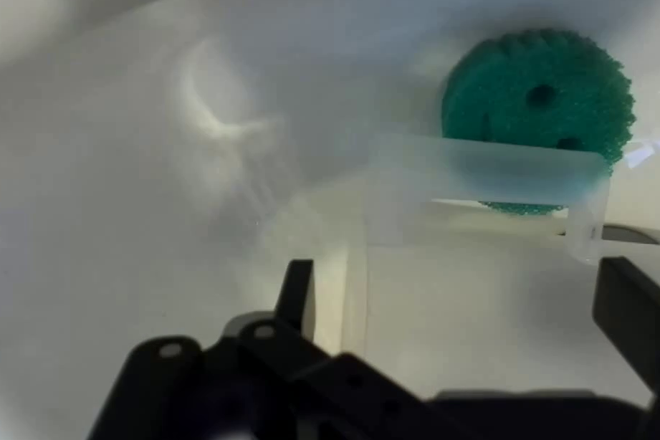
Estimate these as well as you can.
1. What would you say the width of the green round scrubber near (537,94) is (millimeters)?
About 58 mm, judging by the image.
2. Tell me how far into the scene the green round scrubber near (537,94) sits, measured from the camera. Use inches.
The depth is 11 in.
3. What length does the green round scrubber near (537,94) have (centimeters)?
Somewhere around 9 cm.
